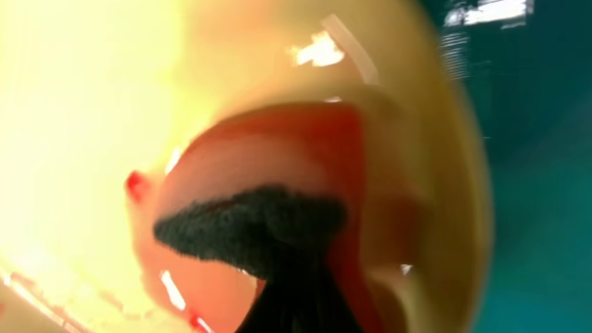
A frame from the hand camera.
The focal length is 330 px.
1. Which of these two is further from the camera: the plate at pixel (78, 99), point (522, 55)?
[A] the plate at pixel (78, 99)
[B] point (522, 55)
[A] the plate at pixel (78, 99)
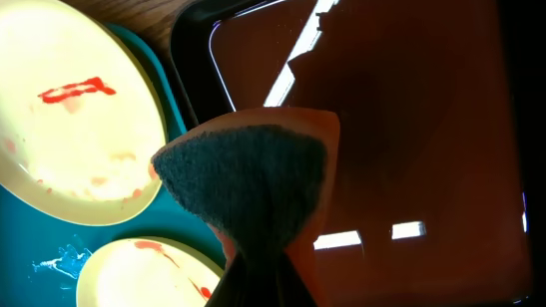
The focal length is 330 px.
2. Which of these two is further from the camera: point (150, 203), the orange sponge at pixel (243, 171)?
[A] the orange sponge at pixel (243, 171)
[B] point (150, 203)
[B] point (150, 203)
